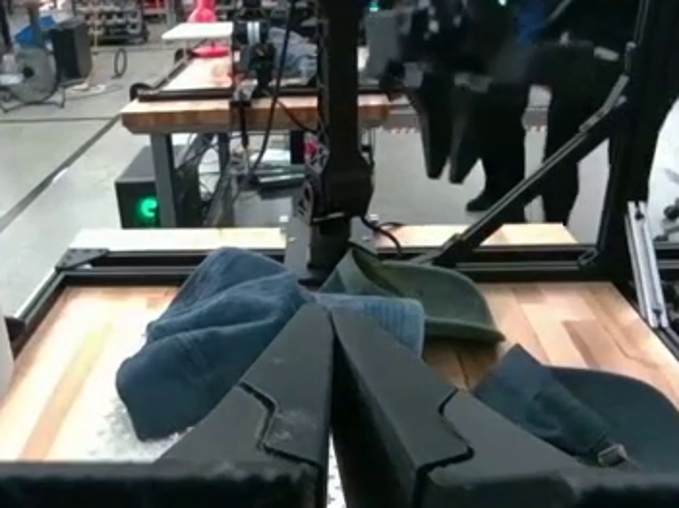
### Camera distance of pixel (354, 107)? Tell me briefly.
73.1 cm or so.

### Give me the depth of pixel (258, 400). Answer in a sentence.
It's about 7.1 cm away.

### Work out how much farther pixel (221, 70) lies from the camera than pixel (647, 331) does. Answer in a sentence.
That's about 149.1 cm.

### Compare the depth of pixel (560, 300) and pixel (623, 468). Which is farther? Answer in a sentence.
The farther one is pixel (560, 300).

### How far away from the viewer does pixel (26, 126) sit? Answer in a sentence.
The depth is 478.4 cm.

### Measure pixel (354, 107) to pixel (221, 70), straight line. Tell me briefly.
Around 165.2 cm, point to point.

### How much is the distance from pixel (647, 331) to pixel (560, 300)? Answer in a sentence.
That's roughly 10.1 cm.

